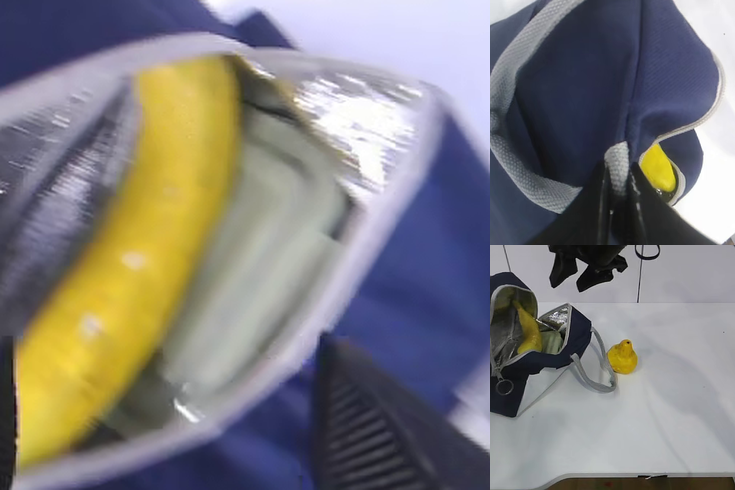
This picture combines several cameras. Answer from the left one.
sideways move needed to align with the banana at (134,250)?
left 7 mm
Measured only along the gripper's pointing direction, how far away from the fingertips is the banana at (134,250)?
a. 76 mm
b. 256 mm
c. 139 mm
c.
